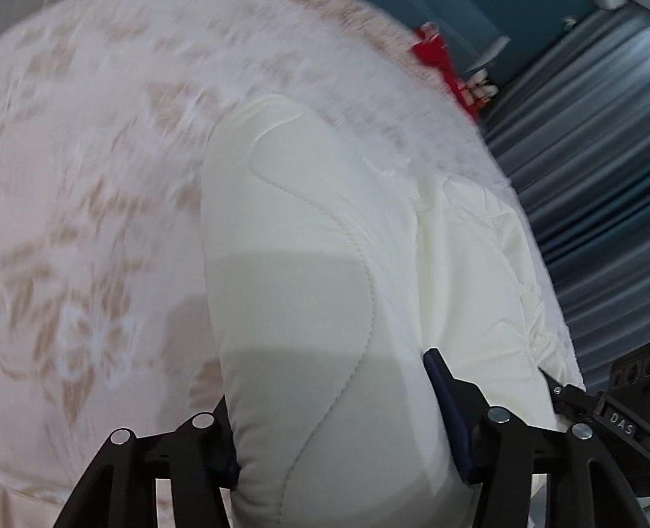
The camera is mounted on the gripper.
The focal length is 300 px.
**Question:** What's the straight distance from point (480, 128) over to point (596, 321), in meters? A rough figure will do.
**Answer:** ~1.53 meters

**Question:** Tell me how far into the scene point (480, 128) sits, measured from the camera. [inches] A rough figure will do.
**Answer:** It's about 72 inches away.

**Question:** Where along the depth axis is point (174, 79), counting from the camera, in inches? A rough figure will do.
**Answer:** The depth is 13 inches.

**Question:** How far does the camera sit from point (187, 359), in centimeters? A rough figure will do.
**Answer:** Approximately 20 centimeters.

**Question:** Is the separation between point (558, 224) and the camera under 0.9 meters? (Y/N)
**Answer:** N

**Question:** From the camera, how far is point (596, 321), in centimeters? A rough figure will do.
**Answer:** Approximately 99 centimeters.

